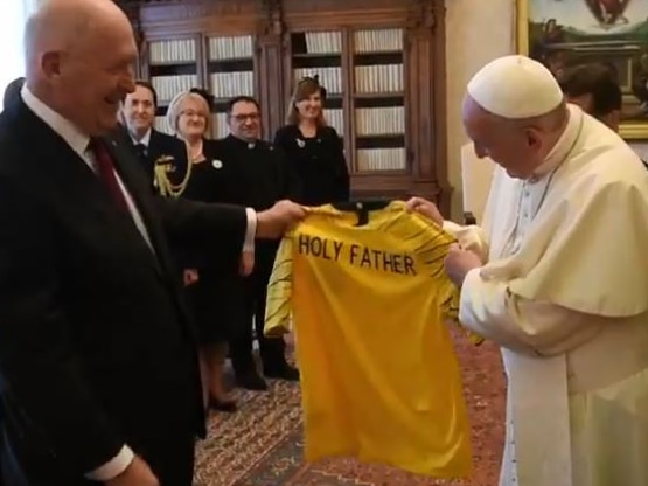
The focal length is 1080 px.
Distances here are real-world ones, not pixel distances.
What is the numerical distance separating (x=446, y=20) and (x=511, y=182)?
589 centimetres

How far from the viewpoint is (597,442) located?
2.50 metres

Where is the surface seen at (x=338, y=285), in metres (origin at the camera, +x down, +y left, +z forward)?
(0.12, -0.04, 3.14)

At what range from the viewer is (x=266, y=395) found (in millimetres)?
5813

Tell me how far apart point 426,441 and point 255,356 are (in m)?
3.61

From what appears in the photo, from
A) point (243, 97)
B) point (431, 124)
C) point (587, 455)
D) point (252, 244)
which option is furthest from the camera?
point (431, 124)

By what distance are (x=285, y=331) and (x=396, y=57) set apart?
546 cm

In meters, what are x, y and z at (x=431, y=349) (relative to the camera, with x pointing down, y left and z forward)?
(0.30, -0.30, 3.07)

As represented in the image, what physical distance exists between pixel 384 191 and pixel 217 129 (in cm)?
143

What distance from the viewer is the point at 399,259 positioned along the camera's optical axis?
3.05m

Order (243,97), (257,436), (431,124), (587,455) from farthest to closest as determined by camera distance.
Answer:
(431,124)
(243,97)
(257,436)
(587,455)

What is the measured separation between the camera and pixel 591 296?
2.33m

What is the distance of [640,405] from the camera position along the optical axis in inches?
96.3

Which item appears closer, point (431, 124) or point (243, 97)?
point (243, 97)

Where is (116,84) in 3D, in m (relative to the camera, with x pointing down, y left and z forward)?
(-0.31, 0.40, 2.12)

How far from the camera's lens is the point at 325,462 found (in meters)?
4.74

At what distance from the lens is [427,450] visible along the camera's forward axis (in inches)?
123

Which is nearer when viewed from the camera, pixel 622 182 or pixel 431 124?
pixel 622 182

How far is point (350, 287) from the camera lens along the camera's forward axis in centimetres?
313

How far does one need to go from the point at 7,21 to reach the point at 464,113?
5732 mm

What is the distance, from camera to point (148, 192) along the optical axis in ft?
7.85

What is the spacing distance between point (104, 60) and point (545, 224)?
1.02 meters
